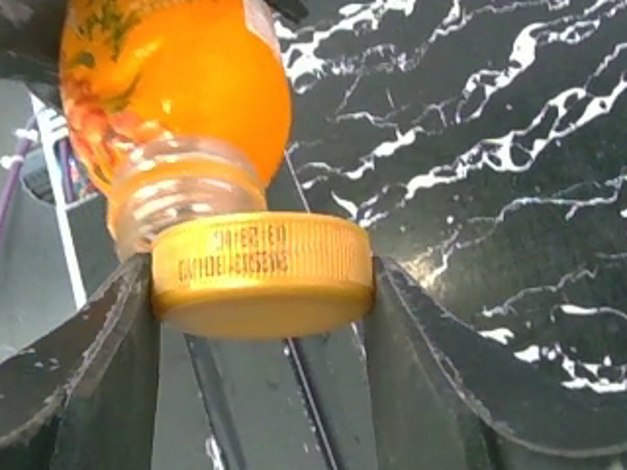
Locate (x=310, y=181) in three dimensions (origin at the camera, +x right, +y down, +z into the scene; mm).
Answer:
(-2, -37, 519)

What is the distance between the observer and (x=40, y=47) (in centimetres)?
21.6

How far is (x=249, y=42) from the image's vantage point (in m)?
0.204

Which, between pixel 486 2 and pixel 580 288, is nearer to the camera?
pixel 580 288

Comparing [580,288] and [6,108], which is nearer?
[580,288]

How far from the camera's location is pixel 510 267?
1.546ft

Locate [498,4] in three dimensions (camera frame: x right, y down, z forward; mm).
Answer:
(128, -160, 527)

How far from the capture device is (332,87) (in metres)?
0.537

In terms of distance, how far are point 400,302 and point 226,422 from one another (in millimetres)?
387

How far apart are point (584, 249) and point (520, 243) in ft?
0.121

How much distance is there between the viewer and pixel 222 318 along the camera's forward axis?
0.133 meters

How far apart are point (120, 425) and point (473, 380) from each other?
0.039 metres

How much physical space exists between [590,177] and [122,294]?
16.23 inches

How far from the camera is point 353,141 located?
0.520 m

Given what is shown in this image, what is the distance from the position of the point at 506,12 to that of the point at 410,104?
94 mm

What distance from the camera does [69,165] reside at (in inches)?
22.29

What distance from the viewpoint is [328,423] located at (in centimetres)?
46.2

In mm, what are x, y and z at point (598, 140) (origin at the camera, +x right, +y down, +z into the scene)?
(177, -60, 483)

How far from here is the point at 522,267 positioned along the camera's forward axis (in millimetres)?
470

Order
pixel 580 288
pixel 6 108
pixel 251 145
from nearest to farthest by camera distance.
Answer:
pixel 251 145 → pixel 580 288 → pixel 6 108

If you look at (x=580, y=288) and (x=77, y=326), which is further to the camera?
(x=580, y=288)

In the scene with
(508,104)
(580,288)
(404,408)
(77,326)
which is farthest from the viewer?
(508,104)

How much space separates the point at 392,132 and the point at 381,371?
43.6 cm
